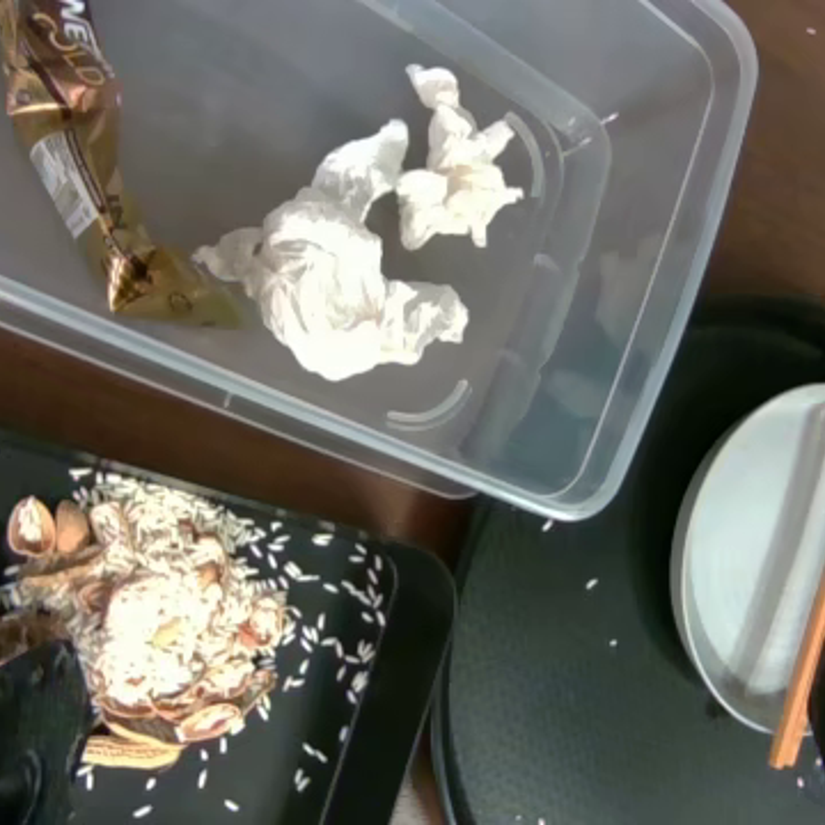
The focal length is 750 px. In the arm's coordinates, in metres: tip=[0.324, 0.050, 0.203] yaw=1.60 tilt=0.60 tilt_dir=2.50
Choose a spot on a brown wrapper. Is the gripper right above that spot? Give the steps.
Brown wrapper: pixel (65, 104)
Spot straight below the gripper: (240, 500)
Error right in the picture: about -0.060 m
Error up in the picture: about 0.132 m
Picture right, in the arm's axes = (cos(yaw), sin(yaw)) = (cos(1.60), sin(1.60)) = (-0.029, 1.000)
Picture up, in the arm's axes = (-sin(yaw), cos(yaw)) = (-1.000, -0.029)
Move = error right * picture right + error up * picture up = -0.060 * (-0.029, 1.000) + 0.132 * (-1.000, -0.029) = (-0.130, -0.064) m
New position = tip + move = (0.324, 0.050) + (-0.130, -0.064) = (0.194, -0.014) m
Distance to move = sqrt((-0.130)^2 + (-0.064)^2) = 0.145 m
Lined up (within 0.02 m)? 0.145 >= 0.02, so no
